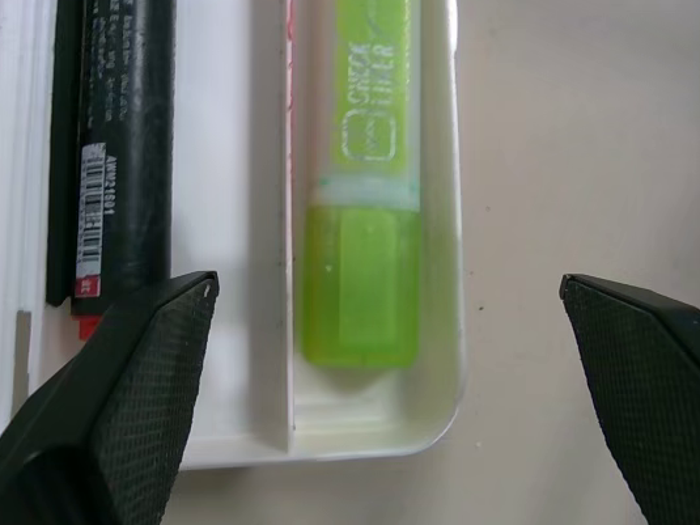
Seen from the camera, point (9, 199) lies at a depth of 0.109 m.
Between the lime-green marker near (365, 195) and point (686, 495), the one more in the foreground is point (686, 495).
The lime-green marker near (365, 195) lies at a distance from point (347, 51) of about 0.036 m.
The 3D distance between point (336, 125) and point (686, 495) comes to 0.097 m.
Point (295, 519) appears at a camera distance of 0.125 m.
Of point (674, 504) and point (20, 83), the one nearer the lens is point (674, 504).
